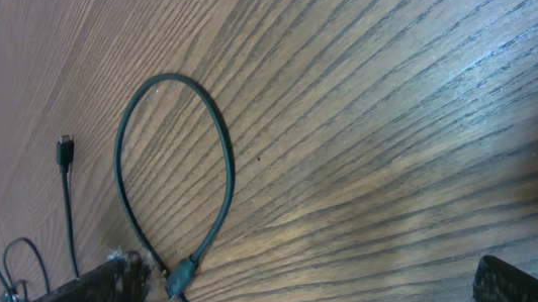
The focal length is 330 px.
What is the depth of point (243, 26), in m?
0.174
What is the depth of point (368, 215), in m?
0.150
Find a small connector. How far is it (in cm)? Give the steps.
Position in the image: (64, 143)
Endpoints: (65, 135), (65, 169)
Size in pixels = 169 - 135 = 34 px
True size ~ 3.4 cm
Depth = focal length * true size / size in pixels = 330 * 3.4 / 34 = 33.0 cm
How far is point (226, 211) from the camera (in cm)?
20.2
